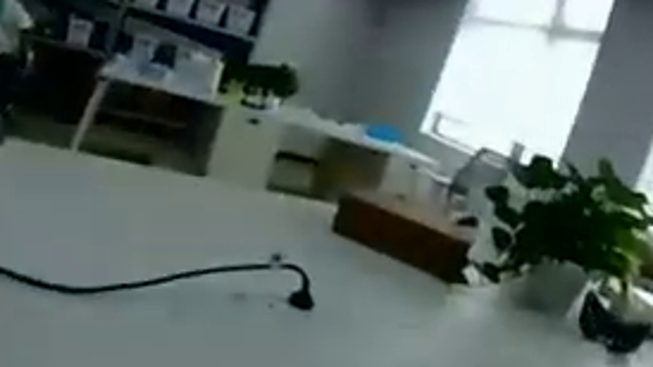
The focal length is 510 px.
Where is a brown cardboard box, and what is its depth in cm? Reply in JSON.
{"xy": [399, 229], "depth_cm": 109.6}
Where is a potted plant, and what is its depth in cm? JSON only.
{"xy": [573, 229], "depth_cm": 107.9}
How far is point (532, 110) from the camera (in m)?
3.823
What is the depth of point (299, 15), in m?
5.735
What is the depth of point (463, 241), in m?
1.067
